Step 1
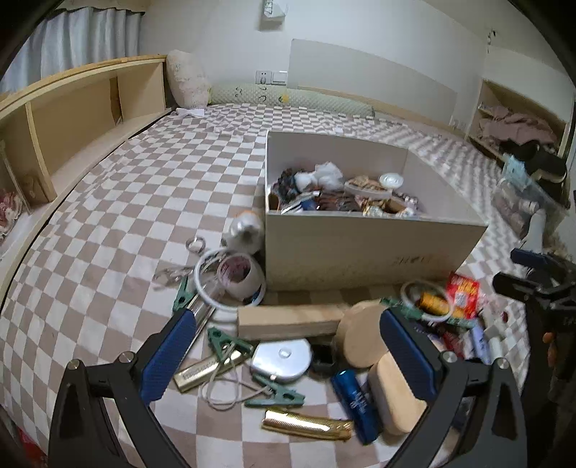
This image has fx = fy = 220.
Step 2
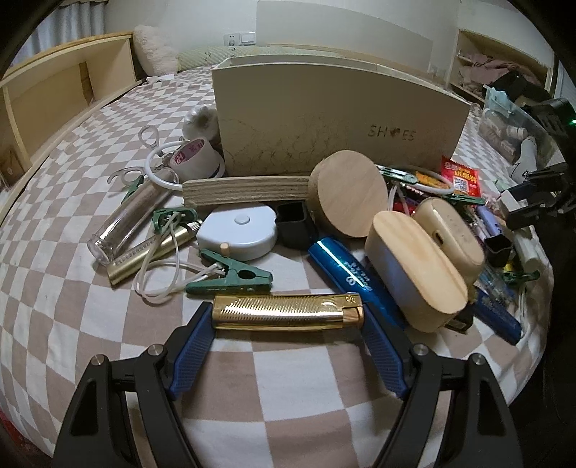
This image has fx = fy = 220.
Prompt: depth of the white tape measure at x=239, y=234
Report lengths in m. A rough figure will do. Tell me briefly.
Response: Close to 0.14 metres.

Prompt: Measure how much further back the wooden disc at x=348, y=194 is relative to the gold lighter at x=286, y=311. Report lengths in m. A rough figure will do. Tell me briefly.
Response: 0.04 metres more distance.

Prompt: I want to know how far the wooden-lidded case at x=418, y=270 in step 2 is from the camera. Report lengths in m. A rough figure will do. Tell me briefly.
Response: Depth: 0.11 metres.

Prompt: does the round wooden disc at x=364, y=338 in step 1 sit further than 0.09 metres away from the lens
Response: Yes.

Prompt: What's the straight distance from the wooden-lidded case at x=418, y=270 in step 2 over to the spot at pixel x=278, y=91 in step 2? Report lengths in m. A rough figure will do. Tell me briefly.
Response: ~0.17 metres

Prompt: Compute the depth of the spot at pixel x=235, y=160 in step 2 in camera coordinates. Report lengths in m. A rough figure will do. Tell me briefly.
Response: It's roughly 0.20 metres from the lens.

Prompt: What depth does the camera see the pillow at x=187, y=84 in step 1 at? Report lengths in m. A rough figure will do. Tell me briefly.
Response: 0.68 metres.

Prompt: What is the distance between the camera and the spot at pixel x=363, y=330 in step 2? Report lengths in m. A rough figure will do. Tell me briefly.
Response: Roughly 0.10 metres.

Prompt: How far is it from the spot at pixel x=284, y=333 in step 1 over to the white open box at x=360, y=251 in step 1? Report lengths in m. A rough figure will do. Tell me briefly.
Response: ~0.11 metres

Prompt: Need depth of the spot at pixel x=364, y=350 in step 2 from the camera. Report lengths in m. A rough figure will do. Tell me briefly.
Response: Depth: 0.11 metres.

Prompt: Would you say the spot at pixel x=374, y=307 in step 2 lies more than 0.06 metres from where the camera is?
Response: Yes.

